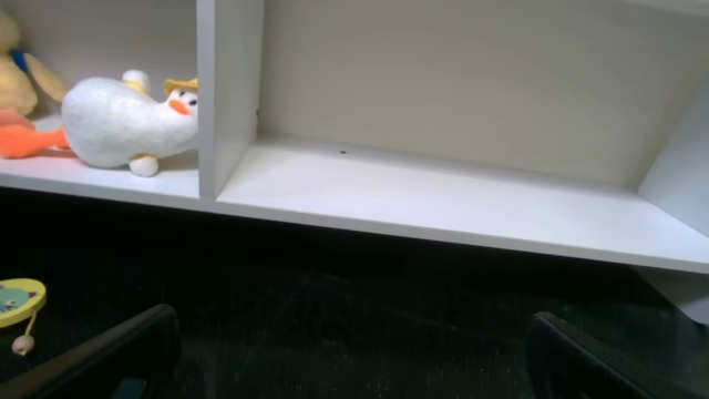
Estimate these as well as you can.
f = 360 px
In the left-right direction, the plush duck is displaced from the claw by 19.0cm to the left.
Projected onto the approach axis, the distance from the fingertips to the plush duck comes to 21.0cm.
